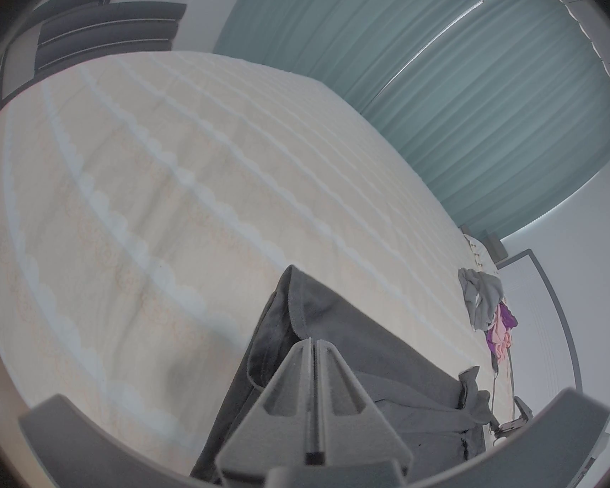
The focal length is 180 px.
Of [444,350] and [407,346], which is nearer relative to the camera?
[407,346]

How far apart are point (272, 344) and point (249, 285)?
0.048m

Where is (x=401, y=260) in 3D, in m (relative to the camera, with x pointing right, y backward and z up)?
(0.170, -0.299, -0.028)

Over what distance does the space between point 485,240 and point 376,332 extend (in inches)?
78.08

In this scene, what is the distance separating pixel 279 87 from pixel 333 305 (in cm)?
58.4

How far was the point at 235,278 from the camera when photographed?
0.453 feet

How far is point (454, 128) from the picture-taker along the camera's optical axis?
0.973 meters

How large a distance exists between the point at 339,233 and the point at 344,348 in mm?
137

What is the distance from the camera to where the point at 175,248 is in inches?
4.81

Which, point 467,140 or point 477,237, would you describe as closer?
point 467,140

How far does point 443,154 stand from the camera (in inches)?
44.39

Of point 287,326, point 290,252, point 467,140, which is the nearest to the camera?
point 287,326

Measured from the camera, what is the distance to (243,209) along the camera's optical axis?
173 mm

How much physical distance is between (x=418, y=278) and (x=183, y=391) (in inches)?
14.40

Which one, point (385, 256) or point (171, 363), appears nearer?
point (171, 363)

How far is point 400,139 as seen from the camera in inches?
47.88

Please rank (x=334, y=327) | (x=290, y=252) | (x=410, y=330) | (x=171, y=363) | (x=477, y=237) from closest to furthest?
(x=171, y=363)
(x=334, y=327)
(x=290, y=252)
(x=410, y=330)
(x=477, y=237)

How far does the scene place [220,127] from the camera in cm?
21.0

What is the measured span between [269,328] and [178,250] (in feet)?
0.292

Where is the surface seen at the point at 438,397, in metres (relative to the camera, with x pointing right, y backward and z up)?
(0.201, -0.185, -0.235)

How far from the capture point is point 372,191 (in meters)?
0.371

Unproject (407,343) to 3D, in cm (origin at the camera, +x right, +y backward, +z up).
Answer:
(13.6, -20.6, -13.3)

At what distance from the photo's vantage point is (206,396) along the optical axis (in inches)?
3.40
